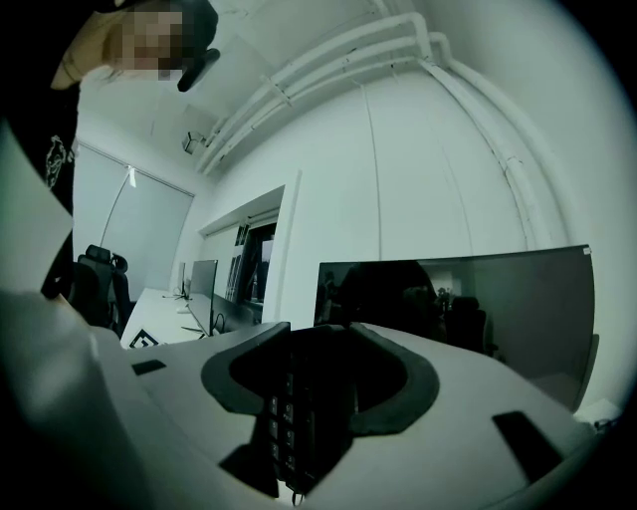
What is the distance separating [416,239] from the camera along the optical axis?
0.46 meters

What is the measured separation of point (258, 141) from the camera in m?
1.70

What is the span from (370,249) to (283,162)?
3.274ft

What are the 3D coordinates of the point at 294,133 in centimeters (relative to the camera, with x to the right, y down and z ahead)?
(-21.8, -105.7, 116.5)

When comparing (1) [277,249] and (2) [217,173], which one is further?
(2) [217,173]

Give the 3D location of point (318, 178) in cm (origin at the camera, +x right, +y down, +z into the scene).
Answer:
(-0.1, -40.5, 80.8)

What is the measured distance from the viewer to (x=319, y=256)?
660 millimetres

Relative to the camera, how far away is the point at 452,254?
386 millimetres

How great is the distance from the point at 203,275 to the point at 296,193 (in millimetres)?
711

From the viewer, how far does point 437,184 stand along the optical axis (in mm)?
457

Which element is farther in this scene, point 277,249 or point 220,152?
point 220,152

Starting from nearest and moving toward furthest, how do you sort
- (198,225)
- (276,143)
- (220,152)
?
(276,143) < (220,152) < (198,225)

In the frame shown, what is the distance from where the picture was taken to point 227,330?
0.75 m

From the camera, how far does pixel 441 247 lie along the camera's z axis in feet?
1.35

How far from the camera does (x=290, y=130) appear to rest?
4.059ft

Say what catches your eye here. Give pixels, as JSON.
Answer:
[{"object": "keyboard", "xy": [294, 418]}]

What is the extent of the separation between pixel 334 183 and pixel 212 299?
2.636 feet

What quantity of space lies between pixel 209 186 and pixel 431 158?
3.13 m
